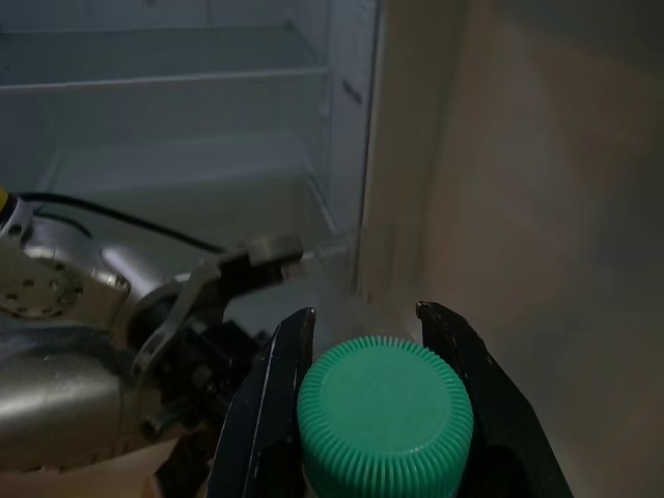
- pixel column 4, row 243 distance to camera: 22.8 centimeters.
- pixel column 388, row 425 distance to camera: 6.5 centimeters.
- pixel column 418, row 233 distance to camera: 45.5 centimeters.
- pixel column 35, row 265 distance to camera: 23.8 centimeters.
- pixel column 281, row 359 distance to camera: 8.1 centimeters.
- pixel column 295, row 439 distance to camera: 6.8 centimeters.
